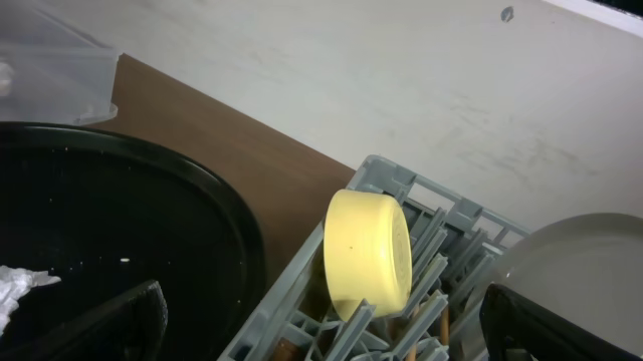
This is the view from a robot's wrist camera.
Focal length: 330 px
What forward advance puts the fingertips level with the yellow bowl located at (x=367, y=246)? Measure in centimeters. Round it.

13 cm

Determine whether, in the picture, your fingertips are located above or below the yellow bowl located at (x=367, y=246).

below

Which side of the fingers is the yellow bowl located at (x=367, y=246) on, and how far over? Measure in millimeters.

35 mm to the right

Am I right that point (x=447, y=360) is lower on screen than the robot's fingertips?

yes

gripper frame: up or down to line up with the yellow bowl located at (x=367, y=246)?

down

